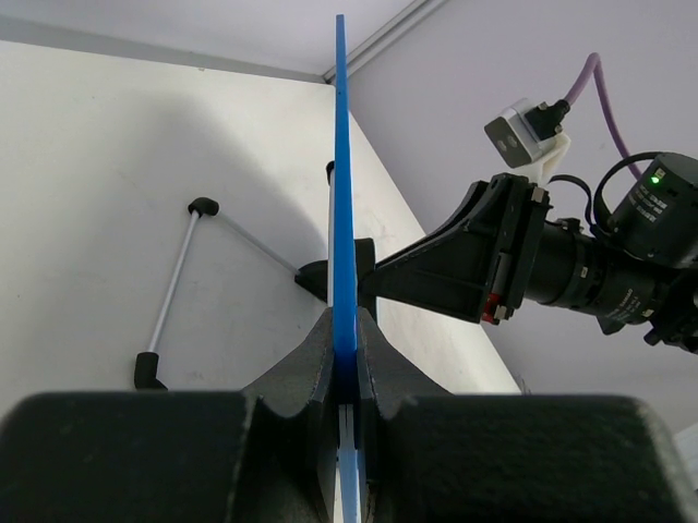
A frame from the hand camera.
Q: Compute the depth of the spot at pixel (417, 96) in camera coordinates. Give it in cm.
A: Approximately 78.2 centimetres.
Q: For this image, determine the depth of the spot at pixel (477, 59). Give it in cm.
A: Approximately 73.4 centimetres.
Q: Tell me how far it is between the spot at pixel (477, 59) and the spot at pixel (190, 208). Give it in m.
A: Approximately 0.629 metres.
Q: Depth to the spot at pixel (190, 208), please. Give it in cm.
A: Approximately 30.6 centimetres.
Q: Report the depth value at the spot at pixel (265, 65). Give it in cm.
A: Approximately 59.1 centimetres.
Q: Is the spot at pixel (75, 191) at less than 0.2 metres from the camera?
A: Nope.
